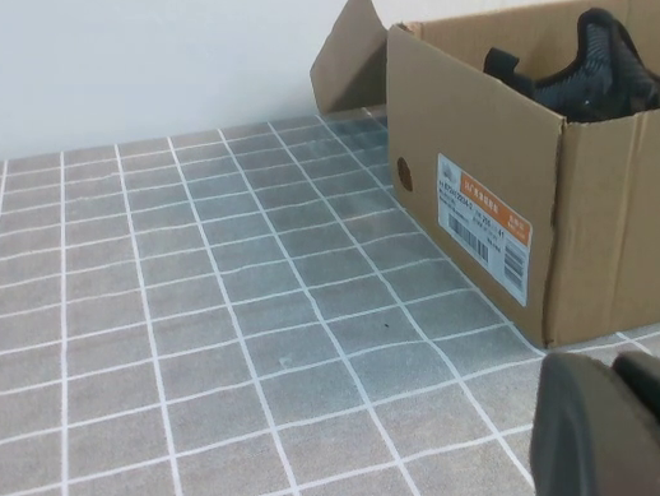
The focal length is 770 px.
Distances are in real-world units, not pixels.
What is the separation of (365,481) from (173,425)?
9.9 centimetres

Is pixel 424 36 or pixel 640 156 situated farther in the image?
pixel 424 36

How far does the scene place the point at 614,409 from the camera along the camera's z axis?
0.305ft

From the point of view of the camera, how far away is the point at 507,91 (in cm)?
38.6

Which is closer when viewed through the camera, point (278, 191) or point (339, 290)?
point (339, 290)

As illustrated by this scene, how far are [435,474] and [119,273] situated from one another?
0.261 meters

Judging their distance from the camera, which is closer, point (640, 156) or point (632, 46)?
point (640, 156)

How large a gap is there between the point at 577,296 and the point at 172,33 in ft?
1.418

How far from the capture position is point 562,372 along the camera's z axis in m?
0.105

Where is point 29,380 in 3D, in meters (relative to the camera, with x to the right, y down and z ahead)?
(-0.160, 0.071, 0.409)

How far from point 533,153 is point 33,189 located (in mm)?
425

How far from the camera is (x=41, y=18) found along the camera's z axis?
0.631 metres

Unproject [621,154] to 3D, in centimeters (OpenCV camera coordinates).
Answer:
(13.2, -4.2, 35.8)

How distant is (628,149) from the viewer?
358 millimetres

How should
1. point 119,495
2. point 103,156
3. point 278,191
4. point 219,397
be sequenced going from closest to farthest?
1. point 119,495
2. point 219,397
3. point 278,191
4. point 103,156

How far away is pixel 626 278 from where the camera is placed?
401 millimetres

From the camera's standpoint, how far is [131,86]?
2.240ft

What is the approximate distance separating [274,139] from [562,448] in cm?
62.8

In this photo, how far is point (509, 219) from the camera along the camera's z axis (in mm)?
409

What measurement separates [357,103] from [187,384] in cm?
36.8

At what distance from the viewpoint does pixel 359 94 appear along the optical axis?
669 mm

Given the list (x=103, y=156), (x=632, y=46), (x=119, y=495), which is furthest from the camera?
(x=103, y=156)

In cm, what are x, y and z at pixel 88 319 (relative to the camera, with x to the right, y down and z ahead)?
(-14.4, 4.3, 45.8)
